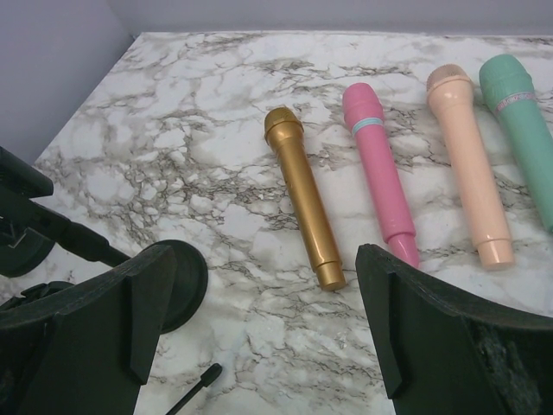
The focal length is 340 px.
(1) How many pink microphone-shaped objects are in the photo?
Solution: Just one
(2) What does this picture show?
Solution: It shows a row of colourful microphone-shaped objects lying on a white and grey marbled surface, with black gripper fingers in the foreground.
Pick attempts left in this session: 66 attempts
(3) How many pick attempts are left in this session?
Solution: There are 66 attempts left in this session.
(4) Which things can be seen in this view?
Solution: Gold, pink, peach and teal-green microphone-shaped objects, black gripper fingers, and some dark round and rod-like items are in view on a marbled surface.
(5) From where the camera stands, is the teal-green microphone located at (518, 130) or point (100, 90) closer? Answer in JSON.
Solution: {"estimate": "teal-green microphone located at (518, 130)"}
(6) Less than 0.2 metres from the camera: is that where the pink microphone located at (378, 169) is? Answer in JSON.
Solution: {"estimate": false}
